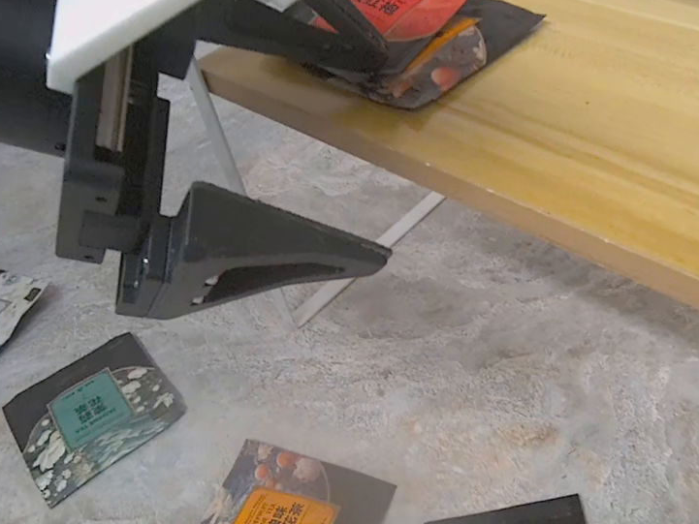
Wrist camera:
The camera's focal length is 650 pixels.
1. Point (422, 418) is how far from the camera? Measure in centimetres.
36.8 cm
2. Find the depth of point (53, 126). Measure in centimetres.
22.3 cm
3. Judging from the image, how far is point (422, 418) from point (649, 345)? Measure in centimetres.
14.2 cm
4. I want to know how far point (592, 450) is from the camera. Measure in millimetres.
322 mm
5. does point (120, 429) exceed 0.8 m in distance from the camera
no
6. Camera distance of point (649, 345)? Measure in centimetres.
36.0 cm
